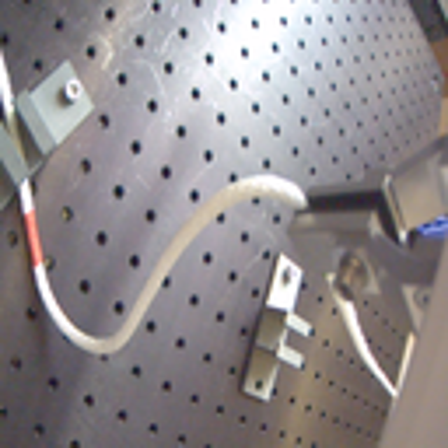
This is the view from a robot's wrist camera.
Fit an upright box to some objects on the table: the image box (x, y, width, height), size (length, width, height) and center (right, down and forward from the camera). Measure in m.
- metal bracket with pegs: [242, 256, 70, 146]; [0.088, 0.036, 0.029]; [0.047, 0.066, 0.285] m

